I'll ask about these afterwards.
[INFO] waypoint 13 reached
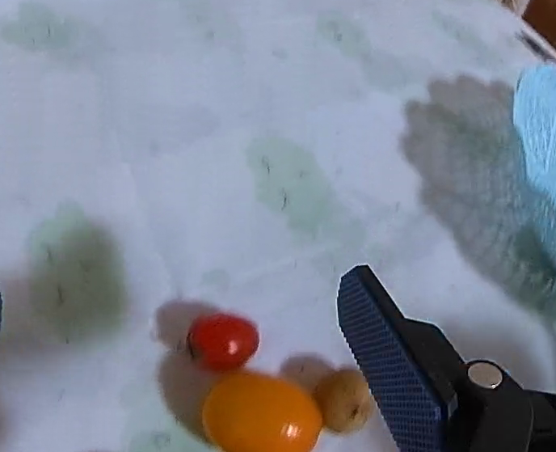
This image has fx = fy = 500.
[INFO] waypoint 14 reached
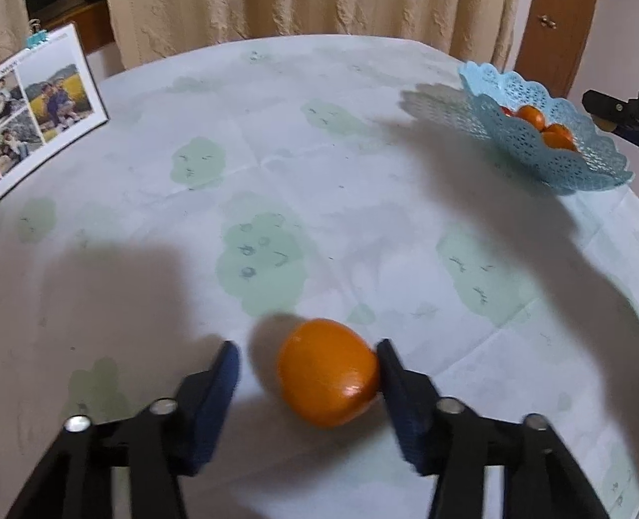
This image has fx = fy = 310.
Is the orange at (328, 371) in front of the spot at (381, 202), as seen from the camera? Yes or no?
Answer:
yes
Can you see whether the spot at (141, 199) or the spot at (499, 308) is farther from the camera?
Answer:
the spot at (141, 199)
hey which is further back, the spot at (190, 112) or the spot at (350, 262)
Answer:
the spot at (190, 112)
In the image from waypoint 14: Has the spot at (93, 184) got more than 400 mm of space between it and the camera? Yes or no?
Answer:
no
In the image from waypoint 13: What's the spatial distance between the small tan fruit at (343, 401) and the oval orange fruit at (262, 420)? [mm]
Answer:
38 mm
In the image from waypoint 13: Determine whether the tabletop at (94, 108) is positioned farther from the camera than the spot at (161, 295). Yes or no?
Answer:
yes
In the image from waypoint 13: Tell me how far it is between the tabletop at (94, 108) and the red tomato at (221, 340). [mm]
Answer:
157 mm
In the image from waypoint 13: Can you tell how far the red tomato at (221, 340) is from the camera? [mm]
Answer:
189 mm
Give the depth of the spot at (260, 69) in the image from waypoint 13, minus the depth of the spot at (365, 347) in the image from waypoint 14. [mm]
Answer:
209 mm
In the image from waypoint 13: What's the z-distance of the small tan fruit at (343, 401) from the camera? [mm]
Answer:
188 mm
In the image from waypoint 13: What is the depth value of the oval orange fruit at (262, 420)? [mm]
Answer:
165 mm
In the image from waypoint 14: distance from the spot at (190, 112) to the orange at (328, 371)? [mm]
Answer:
281 mm
